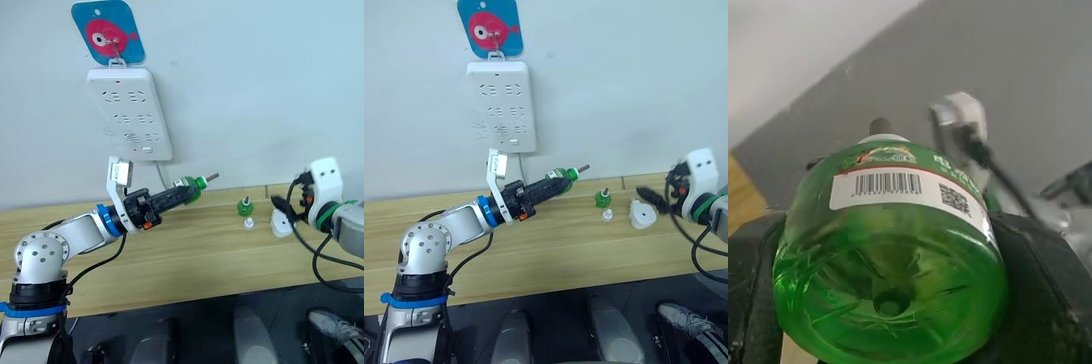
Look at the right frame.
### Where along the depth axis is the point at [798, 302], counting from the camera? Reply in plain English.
Looking through the camera, the point at [798, 302] is about 7.7 cm away.

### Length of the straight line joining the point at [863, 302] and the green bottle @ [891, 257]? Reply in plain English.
In the real scene, the point at [863, 302] and the green bottle @ [891, 257] are separated by 1.2 cm, point to point.

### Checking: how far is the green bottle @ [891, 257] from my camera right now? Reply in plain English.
The green bottle @ [891, 257] sits 7.3 cm from the camera.

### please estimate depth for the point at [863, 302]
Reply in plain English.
From the lens, the point at [863, 302] is about 7.9 cm away.

